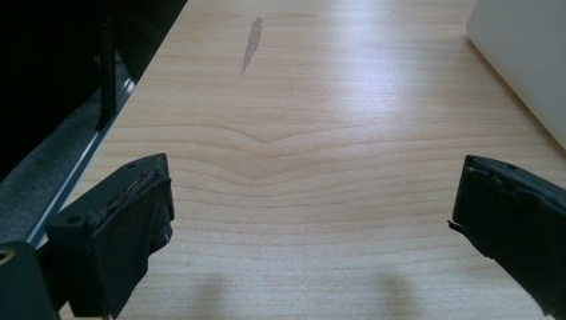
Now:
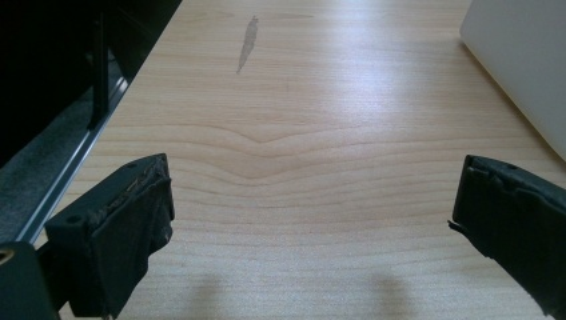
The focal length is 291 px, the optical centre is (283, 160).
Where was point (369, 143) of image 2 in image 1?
[373, 142]
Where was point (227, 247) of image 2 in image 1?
[231, 246]
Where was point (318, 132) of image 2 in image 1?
[322, 132]
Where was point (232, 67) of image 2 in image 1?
[237, 67]
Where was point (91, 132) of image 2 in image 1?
[99, 133]
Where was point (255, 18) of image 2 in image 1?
[259, 17]
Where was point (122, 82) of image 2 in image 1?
[129, 83]
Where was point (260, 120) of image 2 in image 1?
[265, 120]
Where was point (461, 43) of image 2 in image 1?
[467, 40]
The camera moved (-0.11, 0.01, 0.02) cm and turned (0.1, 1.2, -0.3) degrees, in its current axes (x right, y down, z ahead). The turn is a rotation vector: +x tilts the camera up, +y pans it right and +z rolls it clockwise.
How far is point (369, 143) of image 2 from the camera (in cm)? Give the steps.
Same point in image 1: (373, 142)
Lens distortion: small
With the camera's turn undone = (373, 142) rotated by (-0.1, -1.2, 0.3) degrees = (366, 143)
Parallax in x = 366 − 369 = -3 px, too small to triangulate
Depth by eye ≈ 16.3 cm
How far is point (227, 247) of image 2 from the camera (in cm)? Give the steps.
Same point in image 1: (231, 246)
Lens distortion: small
With the camera's turn undone = (231, 246) rotated by (-0.1, -1.2, 0.3) degrees = (224, 247)
Parallax in x = 224 − 227 = -3 px, too small to triangulate
Depth by eye ≈ 12.1 cm
